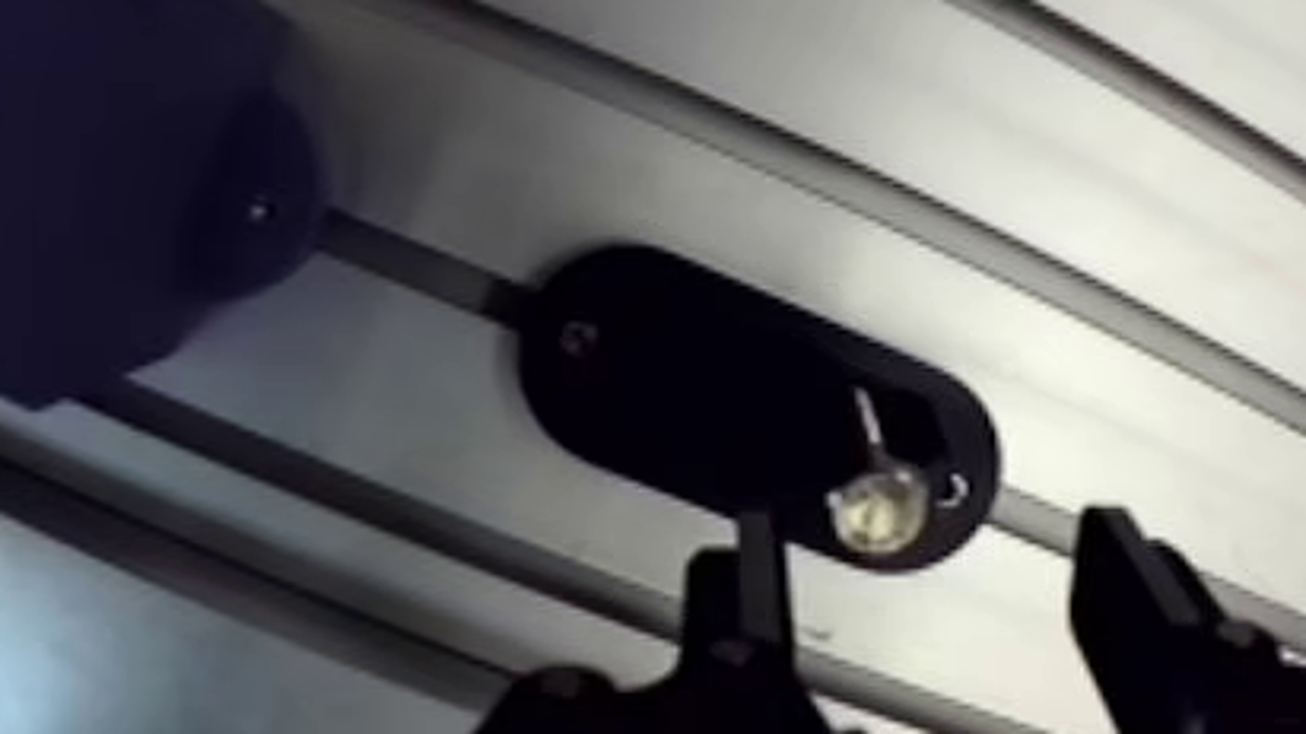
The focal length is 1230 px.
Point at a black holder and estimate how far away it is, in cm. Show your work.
Pixel: (684, 370)
Edges: (513, 309), (994, 509)
Size in the image = √((994 − 513)² + (509 − 309)²) = 521 px
Physical size ≈ 10.7 cm
Depth = focal length × physical size / size in the image = 1230 × 10.7 / 521 = 25.3 cm
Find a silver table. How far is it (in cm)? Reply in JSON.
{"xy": [1291, 246], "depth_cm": 26.2}
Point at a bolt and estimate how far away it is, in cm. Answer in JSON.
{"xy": [884, 503], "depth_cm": 23.3}
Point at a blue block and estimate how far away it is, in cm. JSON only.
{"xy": [17, 150], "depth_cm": 16.2}
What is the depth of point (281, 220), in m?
0.224
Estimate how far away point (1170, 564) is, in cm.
15.4
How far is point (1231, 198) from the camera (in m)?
0.259
